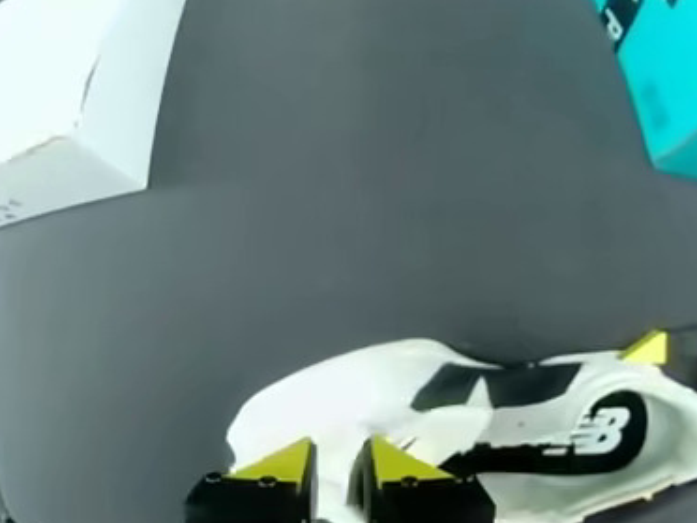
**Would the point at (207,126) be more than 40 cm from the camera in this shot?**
No

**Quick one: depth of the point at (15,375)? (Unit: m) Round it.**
0.28 m

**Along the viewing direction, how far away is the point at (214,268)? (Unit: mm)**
278 mm

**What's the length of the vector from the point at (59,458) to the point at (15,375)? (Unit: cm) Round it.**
10 cm

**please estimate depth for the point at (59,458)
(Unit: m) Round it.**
0.26 m

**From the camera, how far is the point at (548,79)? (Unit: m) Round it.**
0.29 m

